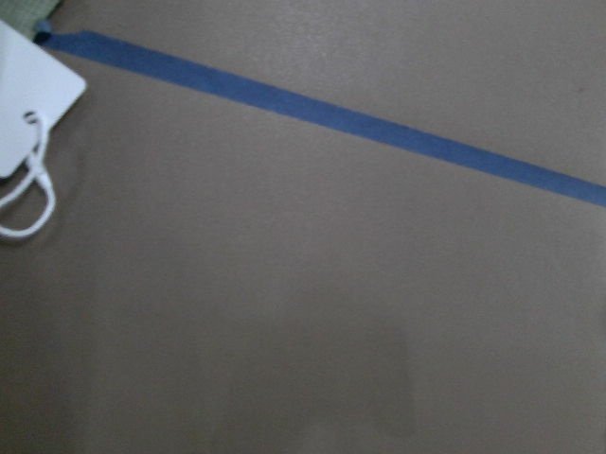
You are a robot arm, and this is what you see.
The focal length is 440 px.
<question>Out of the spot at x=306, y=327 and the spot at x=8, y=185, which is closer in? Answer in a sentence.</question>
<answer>Between the spot at x=306, y=327 and the spot at x=8, y=185, the one more in the foreground is the spot at x=8, y=185.</answer>
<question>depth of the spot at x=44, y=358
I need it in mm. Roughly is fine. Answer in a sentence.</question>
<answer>The spot at x=44, y=358 sits 133 millimeters from the camera.</answer>
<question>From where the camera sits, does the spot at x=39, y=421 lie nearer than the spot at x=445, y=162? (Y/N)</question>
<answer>Y</answer>
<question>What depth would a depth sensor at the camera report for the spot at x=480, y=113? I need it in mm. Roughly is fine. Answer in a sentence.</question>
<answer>The spot at x=480, y=113 sits 200 millimeters from the camera.</answer>
